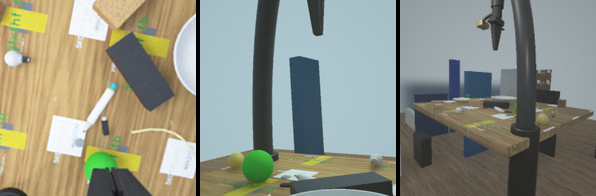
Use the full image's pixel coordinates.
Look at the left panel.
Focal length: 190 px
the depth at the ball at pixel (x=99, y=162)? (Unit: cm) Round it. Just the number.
37

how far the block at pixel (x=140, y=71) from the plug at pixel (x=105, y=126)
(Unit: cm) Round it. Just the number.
13

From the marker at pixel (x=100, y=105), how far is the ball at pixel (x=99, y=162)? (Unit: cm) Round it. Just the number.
11

